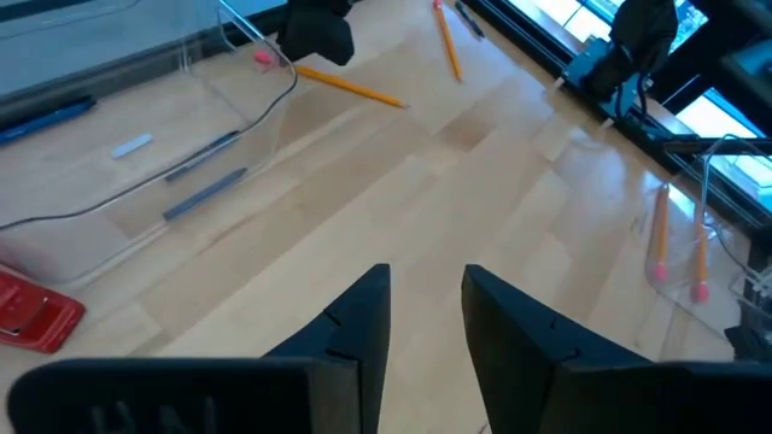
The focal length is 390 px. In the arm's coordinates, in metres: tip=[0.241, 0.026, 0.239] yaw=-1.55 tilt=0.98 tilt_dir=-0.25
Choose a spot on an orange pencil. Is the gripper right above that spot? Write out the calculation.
Orange pencil: pixel (309, 72)
Spot straight below the gripper: (287, 406)
Error right in the picture: about -0.028 m, after correcting for the viewing angle (in raw pixels, the point is right of the landing spot)
Error up in the picture: about 0.378 m
Picture right, in the arm's axes = (cos(yaw), sin(yaw)) = (cos(-1.55), sin(-1.55)) = (0.021, -1.000)
Picture up, in the arm's axes = (-sin(yaw), cos(yaw)) = (1.000, 0.021)
Move = error right * picture right + error up * picture up = -0.028 * (0.021, -1.000) + 0.378 * (1.000, 0.021) = (0.377, 0.036) m
New position = tip + move = (0.241, 0.026) + (0.377, 0.036) = (0.618, 0.062) m
Distance to move = sqrt(0.377^2 + 0.036^2) = 0.379 m
Lined up (within 0.02 m)? 0.379 >= 0.02, so no
